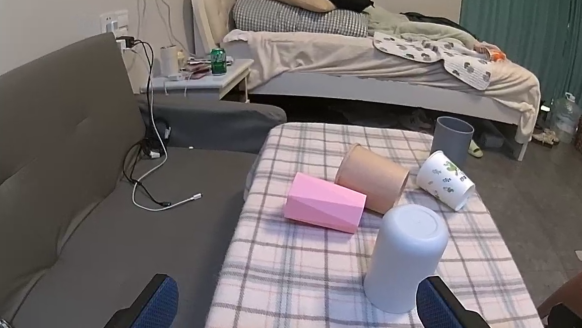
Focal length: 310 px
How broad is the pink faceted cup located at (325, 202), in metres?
0.059 m
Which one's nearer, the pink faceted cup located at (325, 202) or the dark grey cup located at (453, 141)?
the pink faceted cup
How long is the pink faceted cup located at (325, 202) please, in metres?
0.098 m
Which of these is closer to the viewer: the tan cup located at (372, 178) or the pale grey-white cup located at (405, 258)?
the pale grey-white cup
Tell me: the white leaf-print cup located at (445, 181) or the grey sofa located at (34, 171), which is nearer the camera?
the white leaf-print cup
